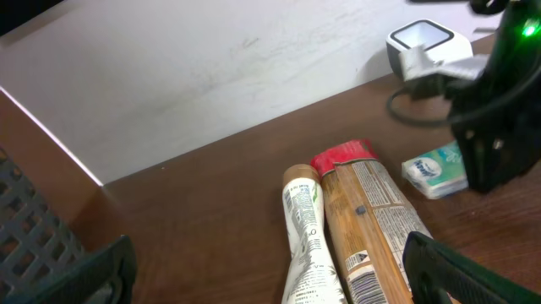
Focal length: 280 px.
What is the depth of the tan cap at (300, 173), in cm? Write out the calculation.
Physical size: about 4.0 cm
Edges: (283, 176), (317, 172)
Size in pixels = sqrt((317 - 283)^2 + (176 - 172)^2) = 34 px
Distance from the camera = focal length * physical size / size in pixels = 280 * 4.0 / 34 = 32.9 cm
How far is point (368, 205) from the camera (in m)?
0.264
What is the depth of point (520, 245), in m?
0.217
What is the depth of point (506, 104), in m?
0.189
